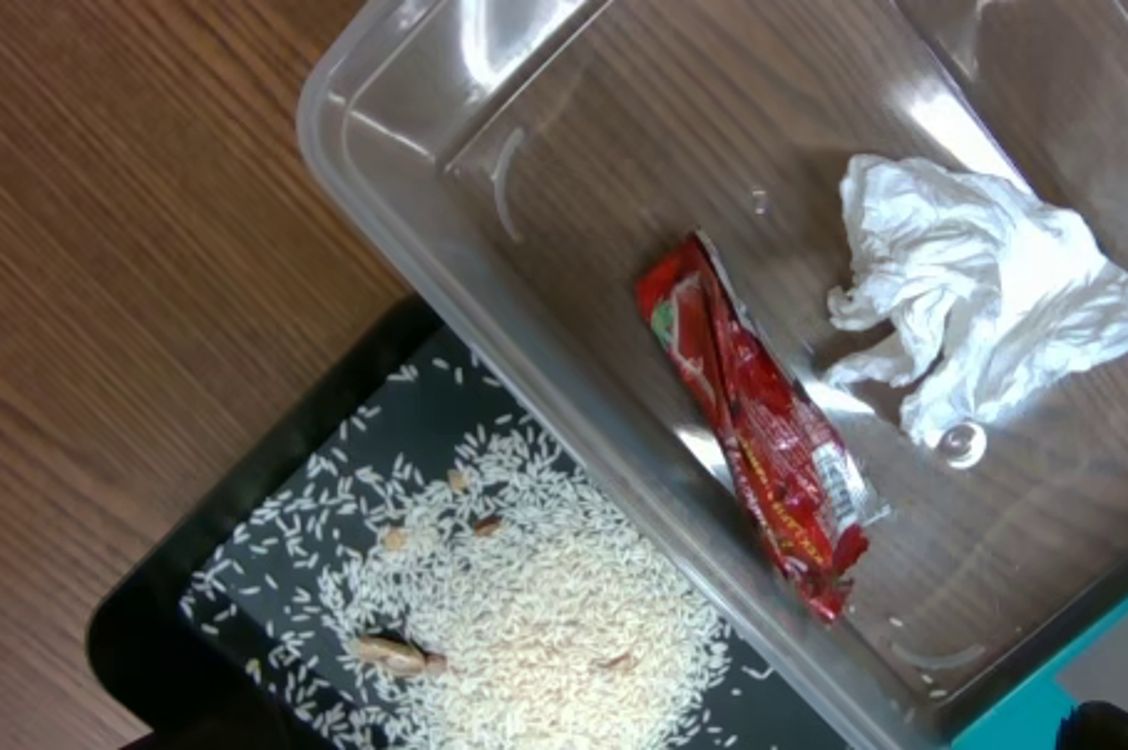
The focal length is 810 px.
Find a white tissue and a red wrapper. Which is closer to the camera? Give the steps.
White tissue: pixel (997, 286), depth ≈ 24.6 cm
Red wrapper: pixel (803, 492), depth ≈ 29.0 cm
Depths: 24.6 < 29.0
Closer to the camera: white tissue
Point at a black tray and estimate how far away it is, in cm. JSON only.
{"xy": [172, 656], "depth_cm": 29.9}
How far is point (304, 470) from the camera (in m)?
0.301
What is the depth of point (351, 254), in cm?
29.0
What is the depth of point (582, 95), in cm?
28.4
